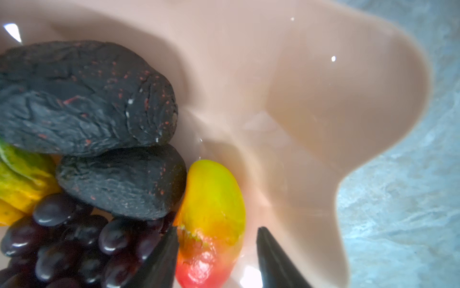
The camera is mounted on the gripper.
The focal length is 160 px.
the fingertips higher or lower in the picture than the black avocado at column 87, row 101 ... Lower.
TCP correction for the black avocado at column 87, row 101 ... Left 52 millimetres and up 74 millimetres.
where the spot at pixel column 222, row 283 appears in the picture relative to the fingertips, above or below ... Below.
